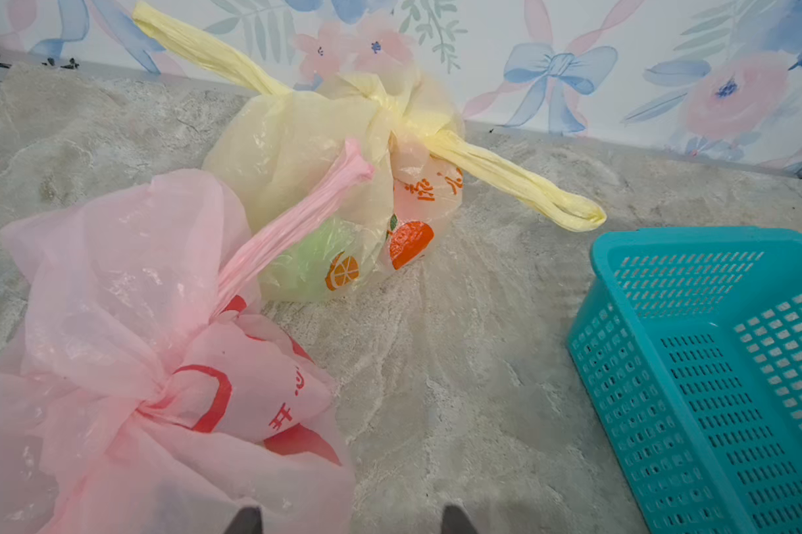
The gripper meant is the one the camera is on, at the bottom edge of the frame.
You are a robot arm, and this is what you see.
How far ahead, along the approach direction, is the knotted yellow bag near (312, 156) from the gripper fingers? 24.3 cm
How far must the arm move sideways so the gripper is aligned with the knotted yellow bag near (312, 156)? 2.8 cm to the left
